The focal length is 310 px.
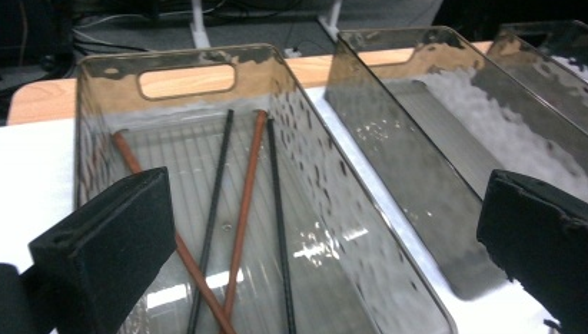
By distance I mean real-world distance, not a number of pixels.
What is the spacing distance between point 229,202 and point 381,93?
0.157m

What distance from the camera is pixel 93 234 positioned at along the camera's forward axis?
56 millimetres

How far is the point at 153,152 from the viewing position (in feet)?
0.913

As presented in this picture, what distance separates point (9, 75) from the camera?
118.9 cm

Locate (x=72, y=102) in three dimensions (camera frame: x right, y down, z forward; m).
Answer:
(-0.239, -0.070, 0.335)

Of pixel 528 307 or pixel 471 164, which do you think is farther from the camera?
pixel 471 164

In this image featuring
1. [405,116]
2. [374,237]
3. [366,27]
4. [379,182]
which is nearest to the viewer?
[374,237]

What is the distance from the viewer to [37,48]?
3.853 feet

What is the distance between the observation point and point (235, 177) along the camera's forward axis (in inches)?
10.74

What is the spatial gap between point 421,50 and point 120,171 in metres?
0.352

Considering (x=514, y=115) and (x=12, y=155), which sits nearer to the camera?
(x=12, y=155)

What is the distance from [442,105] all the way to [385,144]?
163mm

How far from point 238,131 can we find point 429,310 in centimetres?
22.5

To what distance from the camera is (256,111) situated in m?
0.329

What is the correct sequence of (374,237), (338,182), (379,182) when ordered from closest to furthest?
(374,237) → (338,182) → (379,182)

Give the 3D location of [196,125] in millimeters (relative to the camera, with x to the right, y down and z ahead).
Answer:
(-96, -41, 307)

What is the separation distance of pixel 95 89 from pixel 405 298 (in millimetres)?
273

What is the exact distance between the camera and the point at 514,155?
12.55 inches

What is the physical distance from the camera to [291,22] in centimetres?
180.5

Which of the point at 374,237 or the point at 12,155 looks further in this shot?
the point at 12,155

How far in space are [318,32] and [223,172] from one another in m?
1.698

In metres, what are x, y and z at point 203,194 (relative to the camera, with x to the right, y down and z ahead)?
(-0.074, 0.022, 0.258)

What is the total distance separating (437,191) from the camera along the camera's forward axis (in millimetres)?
229
